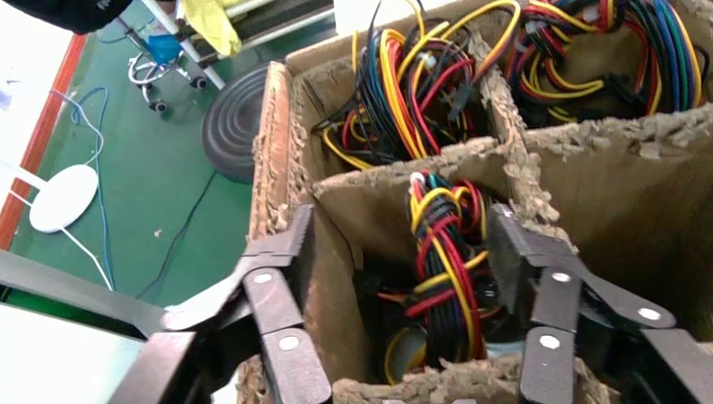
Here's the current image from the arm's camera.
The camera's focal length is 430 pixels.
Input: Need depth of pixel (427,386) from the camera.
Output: 140mm
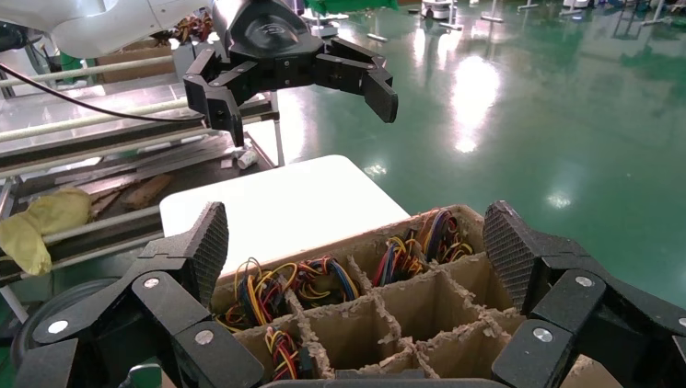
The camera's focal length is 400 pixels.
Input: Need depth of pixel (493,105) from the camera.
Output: 3208mm
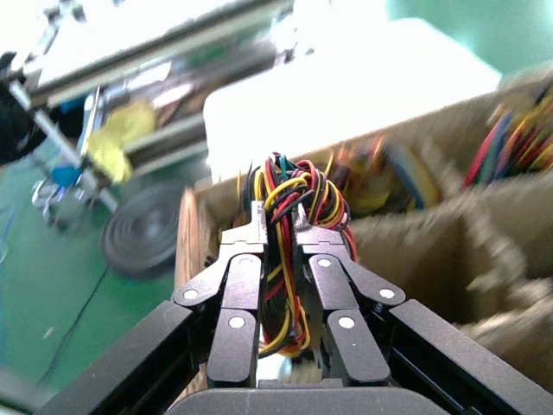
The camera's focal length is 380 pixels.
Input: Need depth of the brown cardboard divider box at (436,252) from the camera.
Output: 293mm
